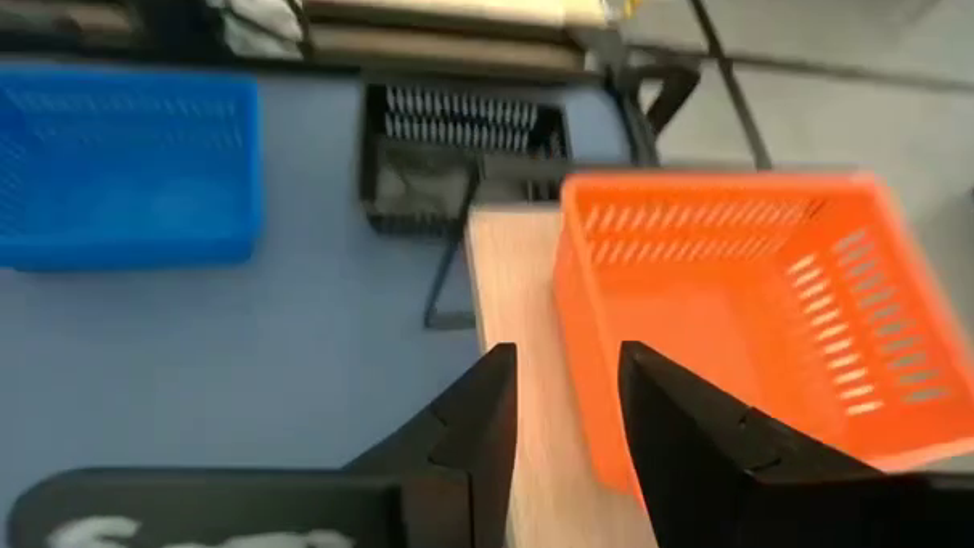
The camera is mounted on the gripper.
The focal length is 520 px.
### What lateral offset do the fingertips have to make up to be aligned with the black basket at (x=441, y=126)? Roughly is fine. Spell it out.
left: three inches

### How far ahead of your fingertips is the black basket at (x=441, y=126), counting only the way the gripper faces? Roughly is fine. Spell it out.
thirteen inches

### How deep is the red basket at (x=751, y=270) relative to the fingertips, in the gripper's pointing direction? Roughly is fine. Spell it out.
six inches

